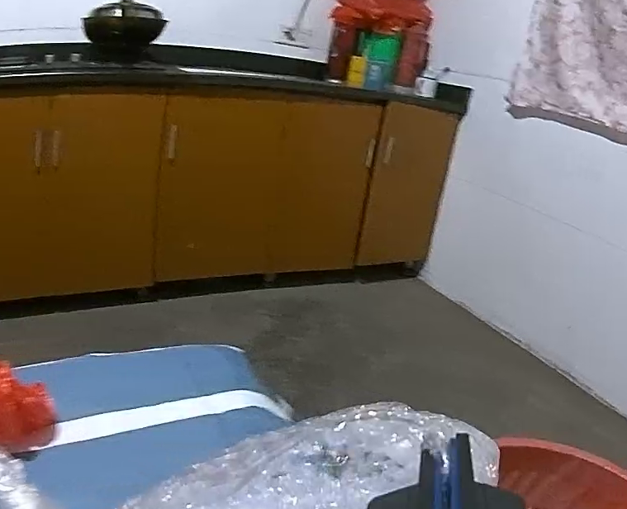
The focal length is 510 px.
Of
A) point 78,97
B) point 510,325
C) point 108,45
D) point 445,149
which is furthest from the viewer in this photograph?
point 445,149

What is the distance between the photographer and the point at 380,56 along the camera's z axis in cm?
207.2

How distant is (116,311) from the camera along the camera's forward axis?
1638mm

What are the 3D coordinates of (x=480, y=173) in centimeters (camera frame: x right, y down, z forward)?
(63.7, -32.6, 189.3)

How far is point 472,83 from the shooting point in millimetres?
1929

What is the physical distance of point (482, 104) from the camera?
1.878m

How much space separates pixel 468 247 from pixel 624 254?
2.315 ft

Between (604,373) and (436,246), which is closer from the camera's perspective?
(604,373)

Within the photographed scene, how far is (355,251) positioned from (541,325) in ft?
2.544

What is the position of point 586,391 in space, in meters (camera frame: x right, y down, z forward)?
(0.888, 0.441, 1.442)

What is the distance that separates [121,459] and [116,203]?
1312mm

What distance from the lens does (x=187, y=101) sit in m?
1.530

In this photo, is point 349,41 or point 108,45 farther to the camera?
point 349,41

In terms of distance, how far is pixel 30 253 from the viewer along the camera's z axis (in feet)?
4.787

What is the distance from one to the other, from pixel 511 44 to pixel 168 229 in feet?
4.626

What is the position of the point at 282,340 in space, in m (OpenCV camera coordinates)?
(-0.100, 0.267, 1.588)

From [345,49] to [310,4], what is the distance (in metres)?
0.280

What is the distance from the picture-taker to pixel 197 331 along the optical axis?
1.581 meters

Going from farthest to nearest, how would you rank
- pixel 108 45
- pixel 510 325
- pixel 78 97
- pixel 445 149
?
pixel 445 149, pixel 510 325, pixel 108 45, pixel 78 97

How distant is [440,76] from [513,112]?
1.572 feet

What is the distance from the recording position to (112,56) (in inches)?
62.91

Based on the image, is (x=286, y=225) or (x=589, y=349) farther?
(x=286, y=225)

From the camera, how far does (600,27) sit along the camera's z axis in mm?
1357
